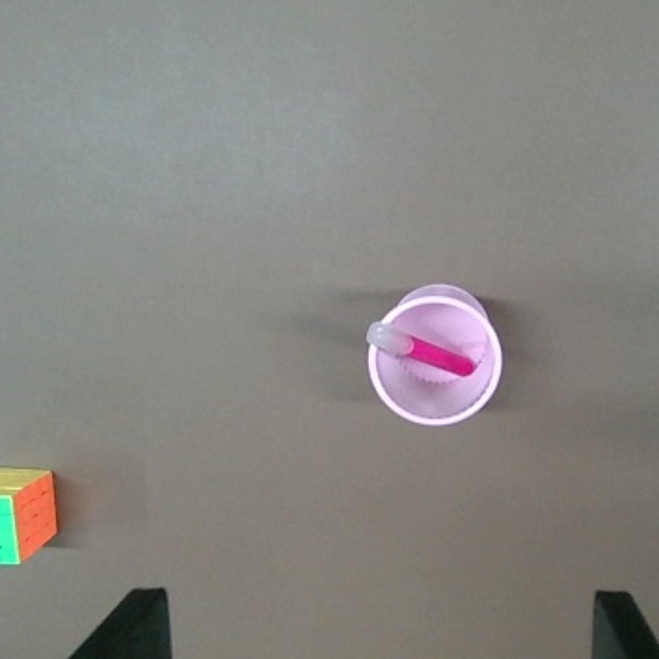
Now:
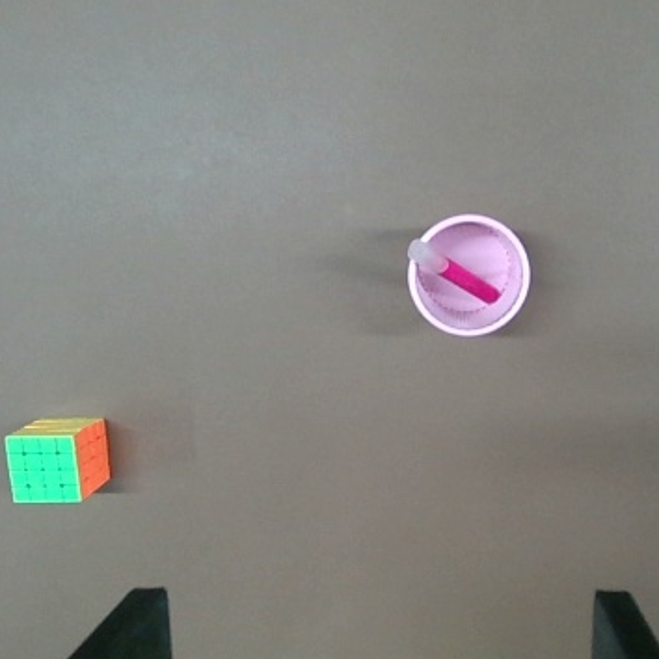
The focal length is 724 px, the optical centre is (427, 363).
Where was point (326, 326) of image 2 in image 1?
[288, 389]
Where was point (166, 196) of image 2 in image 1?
[121, 242]
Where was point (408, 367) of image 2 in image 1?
[374, 437]
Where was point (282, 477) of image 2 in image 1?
[236, 542]
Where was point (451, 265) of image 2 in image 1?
[418, 344]
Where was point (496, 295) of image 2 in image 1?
[470, 368]
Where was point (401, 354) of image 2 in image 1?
[367, 423]
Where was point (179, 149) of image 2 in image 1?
[136, 194]
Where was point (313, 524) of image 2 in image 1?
[268, 592]
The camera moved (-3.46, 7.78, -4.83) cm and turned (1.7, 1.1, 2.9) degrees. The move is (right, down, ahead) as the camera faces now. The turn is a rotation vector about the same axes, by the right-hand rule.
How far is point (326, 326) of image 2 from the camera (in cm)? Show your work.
In image 1: (288, 389)
Lens distortion: small
Without the rotation = (288, 389) rotated by (-1.7, -1.1, -2.9) degrees = (275, 418)
Disparity in y = 418 - 326 = 92 px
Pixels from centre = 418 - 363 = 55 px
Depth = (focal length * move down - pixels from centre * move ahead) / disparity = (724 * 7.78 - 55 * (-4.83)) / 92 = (5632.72 - (-265.65)) / 92 = 5898.37 / 92 = 64.1 cm
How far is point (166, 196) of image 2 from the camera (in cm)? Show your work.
In image 1: (121, 242)
Lens distortion: small
Without the rotation = (121, 242) rotated by (-1.7, -1.1, -2.9) degrees = (101, 279)
Disparity in y = 279 - 196 = 83 px
Pixels from centre = 279 - 363 = -84 px
Depth = (focal length * move down - pixels from centre * move ahead) / disparity = (724 * 7.78 - (-84) * (-4.83)) / 83 = (5632.72 - 405.72) / 83 = 5227 / 83 = 63.0 cm
